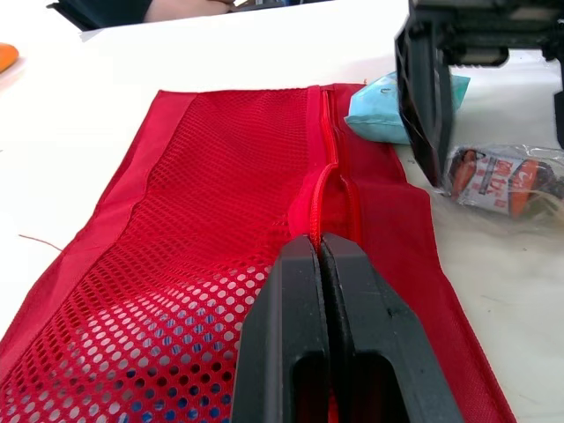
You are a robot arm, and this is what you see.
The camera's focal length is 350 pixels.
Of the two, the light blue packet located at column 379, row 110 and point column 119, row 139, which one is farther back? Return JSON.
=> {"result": "point column 119, row 139"}
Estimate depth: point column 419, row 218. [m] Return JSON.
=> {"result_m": 0.161}
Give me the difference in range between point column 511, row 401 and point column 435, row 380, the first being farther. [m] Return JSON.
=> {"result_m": 0.056}
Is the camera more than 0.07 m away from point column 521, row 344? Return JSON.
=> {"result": true}
